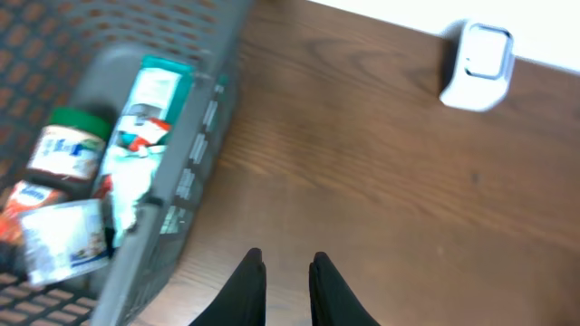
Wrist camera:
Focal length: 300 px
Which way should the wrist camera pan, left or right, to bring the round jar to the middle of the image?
left
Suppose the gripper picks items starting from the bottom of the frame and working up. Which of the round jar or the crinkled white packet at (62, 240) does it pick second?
the round jar
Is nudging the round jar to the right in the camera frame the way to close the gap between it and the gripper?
yes
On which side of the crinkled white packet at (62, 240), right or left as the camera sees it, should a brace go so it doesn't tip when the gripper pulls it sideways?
right
